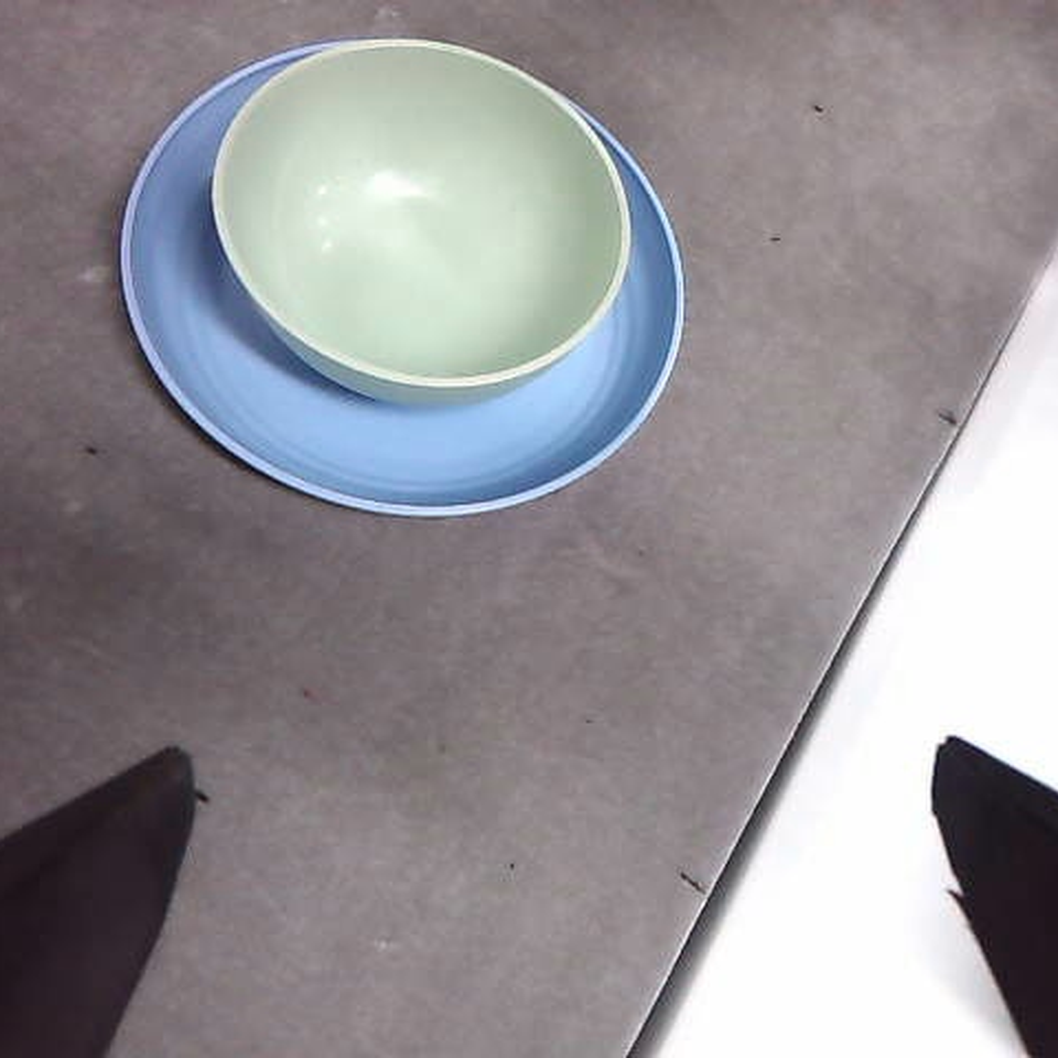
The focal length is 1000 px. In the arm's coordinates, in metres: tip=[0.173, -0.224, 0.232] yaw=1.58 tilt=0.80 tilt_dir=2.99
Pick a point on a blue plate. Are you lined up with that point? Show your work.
Blue plate: pixel (338, 446)
Spot straight below the gripper: (466, 905)
Gap right in the image ~ -0.052 m
Gap up in the image ~ 0.149 m
Image right, in the arm's axes = (cos(yaw), sin(yaw)) = (cos(1.58), sin(1.58)) = (-0.009, 1.000)
Image up, in the arm's axes = (-sin(yaw), cos(yaw)) = (-1.000, -0.009)
Move = gap right * image right + gap up * image up = -0.052 * (-0.009, 1.000) + 0.149 * (-1.000, -0.009) = (-0.149, -0.053) m
New position = tip + move = (0.173, -0.224) + (-0.149, -0.053) = (0.024, -0.277) m
Length of the move = sqrt((-0.149)**2 + (-0.053)**2) = 0.158 m
Lined up (within 0.02 m)? 0.158 >= 0.02, so no
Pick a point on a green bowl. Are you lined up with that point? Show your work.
Green bowl: pixel (422, 210)
Spot straight below the gripper: (466, 905)
Gap right in the image ~ -0.029 m
Gap up in the image ~ 0.252 m
Image right, in the arm's axes = (cos(yaw), sin(yaw)) = (cos(1.58), sin(1.58)) = (-0.009, 1.000)
Image up, in the arm's axes = (-sin(yaw), cos(yaw)) = (-1.000, -0.009)
Move = gap right * image right + gap up * image up = -0.029 * (-0.009, 1.000) + 0.252 * (-1.000, -0.009) = (-0.252, -0.031) m
New position = tip + move = (0.173, -0.224) + (-0.252, -0.031) = (-0.079, -0.255) m
Length of the move = sqrt((-0.252)**2 + (-0.031)**2) = 0.254 m
Lined up (within 0.02 m)? 0.254 >= 0.02, so no
